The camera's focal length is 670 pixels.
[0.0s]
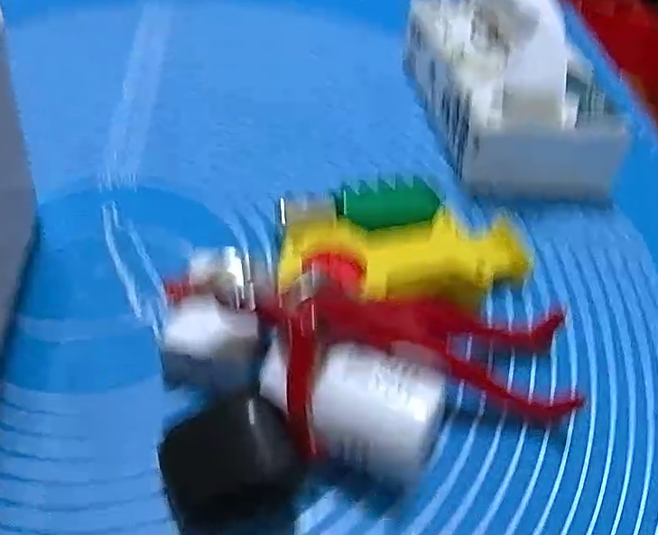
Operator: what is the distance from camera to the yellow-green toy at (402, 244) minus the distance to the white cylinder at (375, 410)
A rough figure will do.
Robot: Measured from the camera, the yellow-green toy at (402, 244) sits behind the white cylinder at (375, 410) by 7 centimetres.
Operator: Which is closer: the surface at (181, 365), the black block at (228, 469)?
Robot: Looking at the surface at (181, 365) and the black block at (228, 469), the camera sits closer to the black block at (228, 469).
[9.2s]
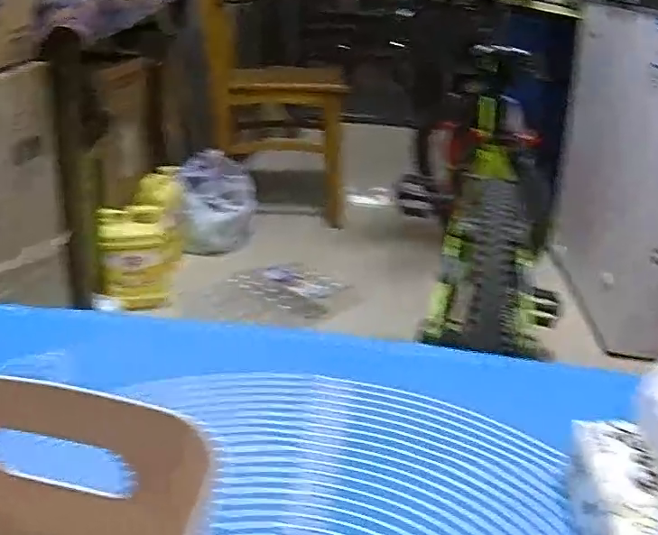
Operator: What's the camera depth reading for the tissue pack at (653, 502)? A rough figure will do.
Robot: Looking through the camera, the tissue pack at (653, 502) is about 34 centimetres away.
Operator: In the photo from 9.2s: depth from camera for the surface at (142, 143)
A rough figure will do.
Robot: As far as I can tell, the surface at (142, 143) is 172 centimetres from the camera.
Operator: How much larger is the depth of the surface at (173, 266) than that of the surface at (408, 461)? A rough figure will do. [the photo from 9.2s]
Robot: The front-to-back separation from the surface at (408, 461) back to the surface at (173, 266) is 127 centimetres.
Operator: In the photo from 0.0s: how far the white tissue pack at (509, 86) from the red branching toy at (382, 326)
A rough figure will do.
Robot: Between the white tissue pack at (509, 86) and the red branching toy at (382, 326), the distance is 15 centimetres.
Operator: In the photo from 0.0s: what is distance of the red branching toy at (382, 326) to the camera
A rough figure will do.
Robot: Looking through the camera, the red branching toy at (382, 326) is about 24 centimetres away.
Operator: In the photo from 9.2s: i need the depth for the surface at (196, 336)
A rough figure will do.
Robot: The camera depth at the surface at (196, 336) is 57 centimetres.
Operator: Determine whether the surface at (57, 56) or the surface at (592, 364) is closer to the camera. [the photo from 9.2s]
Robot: Between the surface at (57, 56) and the surface at (592, 364), the one more in the foreground is the surface at (57, 56).
